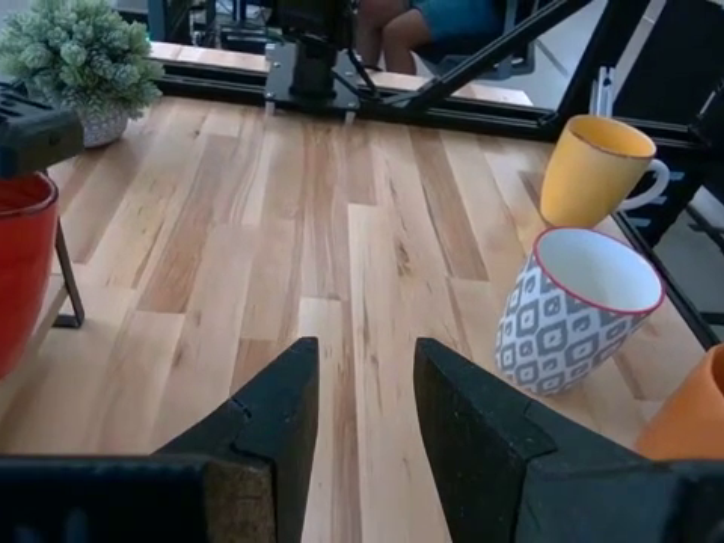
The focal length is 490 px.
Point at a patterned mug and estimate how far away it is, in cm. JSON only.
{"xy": [575, 317], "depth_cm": 30.3}
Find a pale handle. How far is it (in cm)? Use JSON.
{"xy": [662, 174], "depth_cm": 50.4}
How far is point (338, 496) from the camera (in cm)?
29.3
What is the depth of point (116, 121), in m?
0.51
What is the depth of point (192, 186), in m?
0.51
